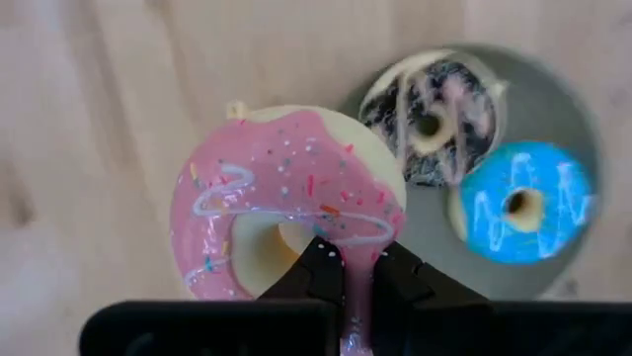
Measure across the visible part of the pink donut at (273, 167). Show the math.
Real size ≈ 6.2 cm
Opposite edges: (180, 175), (381, 250)
Size in pixels = √((381 − 180)² + (250 − 175)²) = 215 px
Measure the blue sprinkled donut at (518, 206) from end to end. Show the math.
Real size ≈ 8.5 cm
Opposite edges: (473, 250), (573, 159)
Size in pixels = √((573 − 473)² + (250 − 159)²) = 135 px
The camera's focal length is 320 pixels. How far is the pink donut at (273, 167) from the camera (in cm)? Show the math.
Depth = focal length × real size / size in pixels = 320 × 6.2 / 215 = 9.2 cm
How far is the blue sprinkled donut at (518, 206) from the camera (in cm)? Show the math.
Depth = focal length × real size / size in pixels = 320 × 8.5 / 135 = 20.1 cm
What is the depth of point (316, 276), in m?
0.07
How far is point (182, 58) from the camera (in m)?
0.22
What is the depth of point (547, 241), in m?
0.21
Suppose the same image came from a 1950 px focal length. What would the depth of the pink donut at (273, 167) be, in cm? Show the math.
Depth = focal length × real size / size in pixels = 1950 × 6.2 / 215 = 56.2 cm
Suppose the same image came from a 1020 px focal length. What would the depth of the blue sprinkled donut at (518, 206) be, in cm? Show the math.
Depth = focal length × real size / size in pixels = 1020 × 8.5 / 135 = 64.2 cm
